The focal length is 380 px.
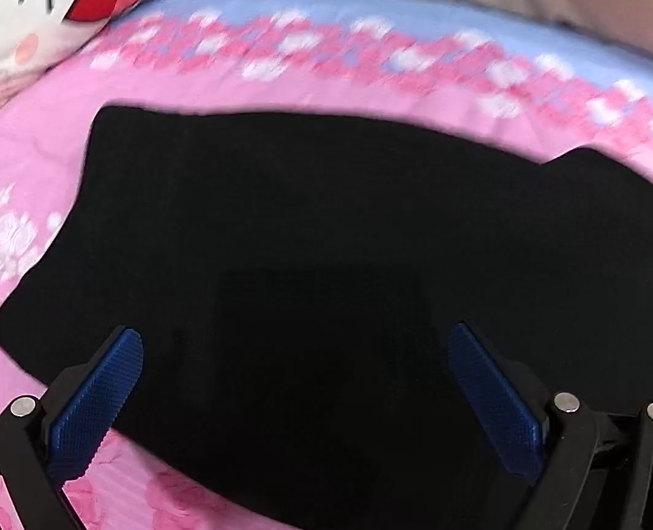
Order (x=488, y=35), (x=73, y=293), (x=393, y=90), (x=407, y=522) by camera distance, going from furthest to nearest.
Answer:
1. (x=488, y=35)
2. (x=393, y=90)
3. (x=73, y=293)
4. (x=407, y=522)

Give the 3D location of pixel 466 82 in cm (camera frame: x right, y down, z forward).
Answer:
(12.1, -14.7, 27.3)

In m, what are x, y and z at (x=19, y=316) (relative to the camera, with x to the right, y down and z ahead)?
(-0.174, 0.037, 0.163)

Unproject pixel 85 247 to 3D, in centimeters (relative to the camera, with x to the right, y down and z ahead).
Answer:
(-13.8, -0.7, 18.5)

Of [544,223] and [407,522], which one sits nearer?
[407,522]

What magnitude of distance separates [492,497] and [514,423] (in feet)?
0.276

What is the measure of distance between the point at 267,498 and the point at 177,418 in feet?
0.168

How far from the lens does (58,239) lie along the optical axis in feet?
0.623

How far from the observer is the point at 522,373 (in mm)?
84

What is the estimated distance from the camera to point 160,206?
0.192m

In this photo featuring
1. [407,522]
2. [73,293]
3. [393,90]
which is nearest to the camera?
[407,522]

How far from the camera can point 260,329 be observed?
0.164 m

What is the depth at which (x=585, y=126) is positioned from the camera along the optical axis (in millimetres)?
250

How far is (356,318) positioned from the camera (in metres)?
0.166

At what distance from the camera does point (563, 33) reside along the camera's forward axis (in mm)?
320

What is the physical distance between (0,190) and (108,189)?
136 mm

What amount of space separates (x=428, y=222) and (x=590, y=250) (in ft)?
0.332

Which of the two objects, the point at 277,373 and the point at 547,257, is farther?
the point at 547,257

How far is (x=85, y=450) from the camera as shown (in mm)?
68

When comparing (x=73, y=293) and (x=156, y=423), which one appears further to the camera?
(x=73, y=293)

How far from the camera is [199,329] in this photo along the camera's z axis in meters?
0.163

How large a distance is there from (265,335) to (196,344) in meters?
0.032

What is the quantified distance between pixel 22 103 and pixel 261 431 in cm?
42.0
